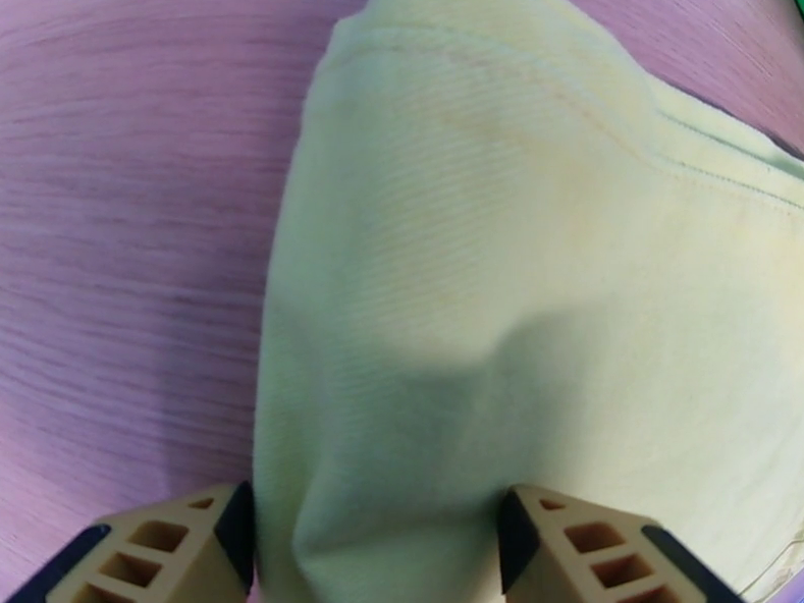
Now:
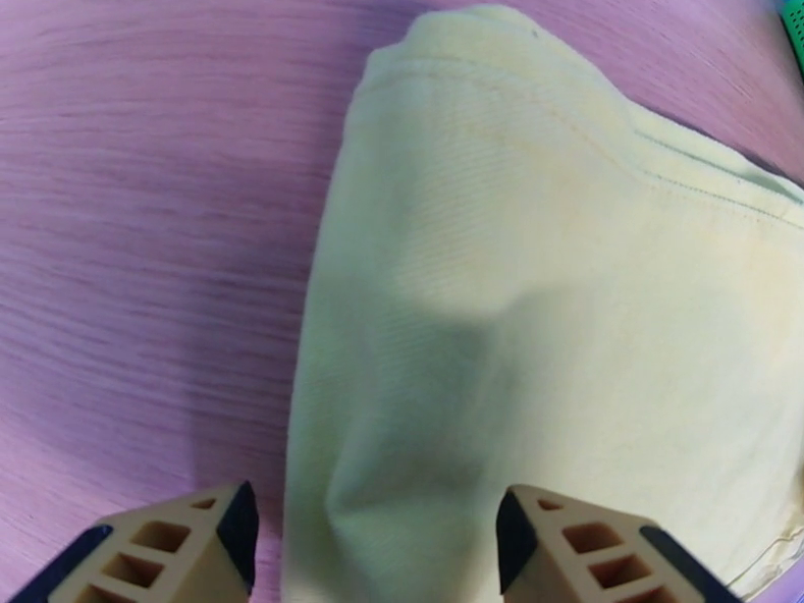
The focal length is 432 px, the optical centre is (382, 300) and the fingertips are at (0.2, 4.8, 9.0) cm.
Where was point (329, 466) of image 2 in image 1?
[296, 505]
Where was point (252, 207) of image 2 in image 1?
[206, 211]
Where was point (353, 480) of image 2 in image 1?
[317, 528]
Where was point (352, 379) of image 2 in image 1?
[316, 412]
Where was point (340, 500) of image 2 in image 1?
[307, 544]
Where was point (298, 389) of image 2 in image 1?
[259, 422]
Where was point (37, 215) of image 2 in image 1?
out of view
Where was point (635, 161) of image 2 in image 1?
[656, 147]
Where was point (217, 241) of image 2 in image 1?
[170, 253]
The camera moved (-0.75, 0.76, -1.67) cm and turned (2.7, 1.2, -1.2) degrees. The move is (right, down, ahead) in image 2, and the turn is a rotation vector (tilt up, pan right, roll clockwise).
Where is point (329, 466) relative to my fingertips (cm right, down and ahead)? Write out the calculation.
In image 1: (296, 505)
Lens distortion: too large to triangulate
Depth ~ 9.9 cm
Right of the camera ~ -1.3 cm
Down from the camera ~ 4.1 cm
From the fingertips = (right, down, depth) - fingertips = (-1.3, 4.1, 9.9) - (0.2, 4.8, 9.0) = (-1.5, -0.7, 0.9) cm
Is that point where the fingertips would close? maybe
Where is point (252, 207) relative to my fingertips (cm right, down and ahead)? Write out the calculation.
In image 1: (206, 211)
Lens distortion: too large to triangulate
Depth ~ 10.6 cm
Right of the camera ~ -3.4 cm
Down from the camera ~ -2.4 cm
From the fingertips = (right, down, depth) - fingertips = (-3.4, -2.4, 10.6) - (0.2, 4.8, 9.0) = (-3.6, -7.2, 1.6) cm
Is that point where the fingertips would close? no
